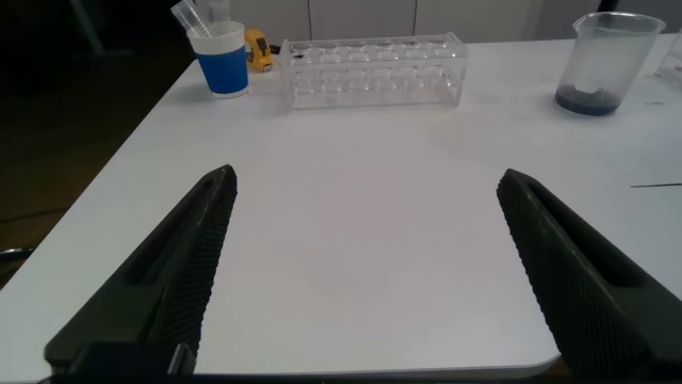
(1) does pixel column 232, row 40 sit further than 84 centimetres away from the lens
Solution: no
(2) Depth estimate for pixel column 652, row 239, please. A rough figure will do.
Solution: Pixel column 652, row 239 has a depth from the camera of 28 centimetres.
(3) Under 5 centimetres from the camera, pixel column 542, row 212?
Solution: no
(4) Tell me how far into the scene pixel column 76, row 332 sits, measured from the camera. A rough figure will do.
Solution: The camera is separated from pixel column 76, row 332 by 6 centimetres.
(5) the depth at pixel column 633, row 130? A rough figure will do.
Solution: From where the picture was taken, pixel column 633, row 130 is about 40 centimetres away.
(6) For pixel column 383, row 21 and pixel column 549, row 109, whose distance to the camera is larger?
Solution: Of the two, pixel column 383, row 21 and pixel column 549, row 109, the farther is pixel column 383, row 21.
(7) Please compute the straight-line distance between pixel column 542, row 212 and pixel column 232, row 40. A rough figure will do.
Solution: Measured point to point, pixel column 542, row 212 and pixel column 232, row 40 are 47 centimetres apart.
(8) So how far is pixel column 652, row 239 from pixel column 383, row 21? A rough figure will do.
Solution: Going straight from pixel column 652, row 239 to pixel column 383, row 21 covers 121 centimetres.
